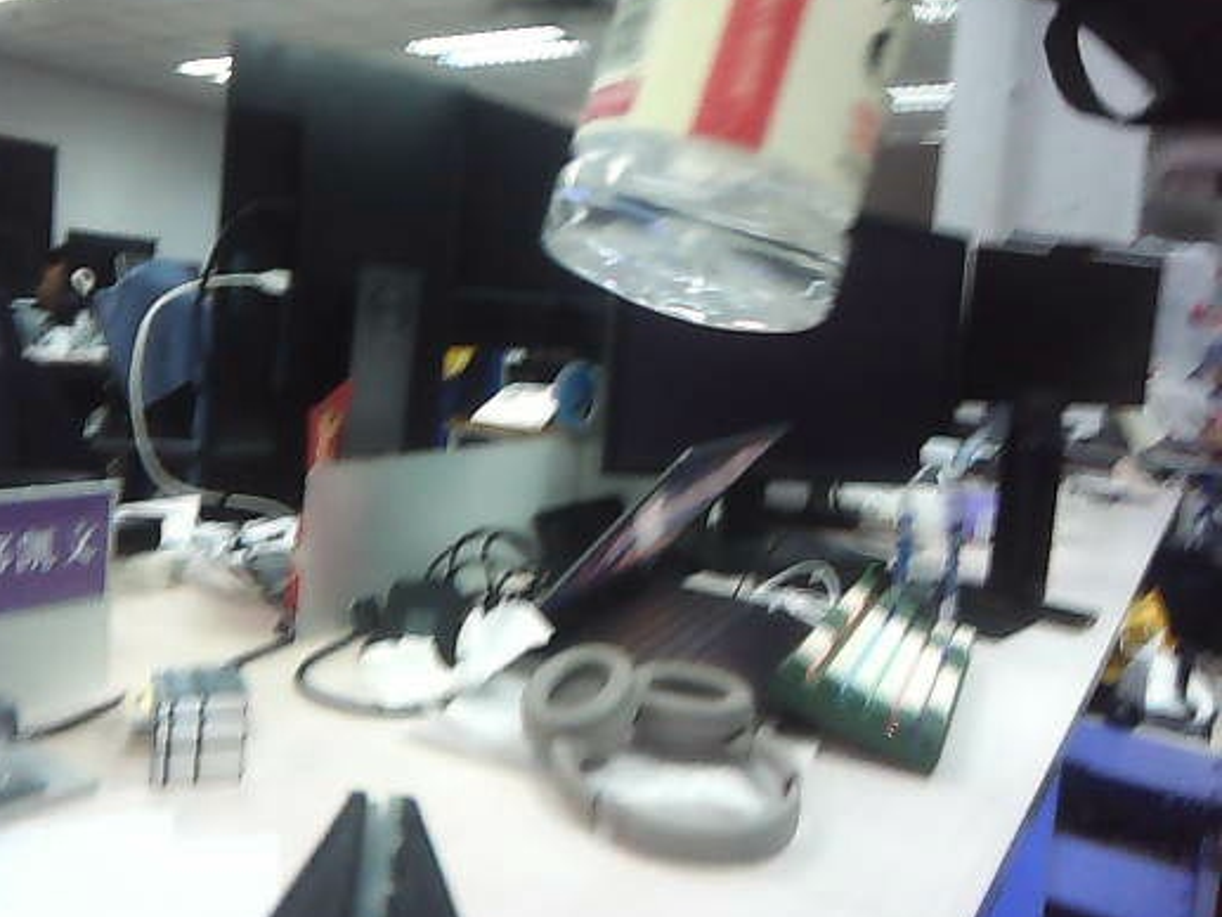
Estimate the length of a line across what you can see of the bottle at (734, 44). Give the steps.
Real size: about 6.0 cm
Opposite edges: (616, 10), (882, 87)
Apparent size = sqrt((882 - 616)^2 + (87 - 10)^2) = 277 px
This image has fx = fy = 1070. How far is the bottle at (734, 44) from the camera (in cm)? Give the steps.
Distance = focal length * real size / apparent size = 1070 * 6.0 / 277 = 23.2 cm
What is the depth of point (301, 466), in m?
1.146
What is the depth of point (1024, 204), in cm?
335.1
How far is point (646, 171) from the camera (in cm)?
21.8
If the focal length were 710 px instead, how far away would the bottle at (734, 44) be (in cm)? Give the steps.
Distance = focal length * real size / apparent size = 710 * 6.0 / 277 = 15.4 cm
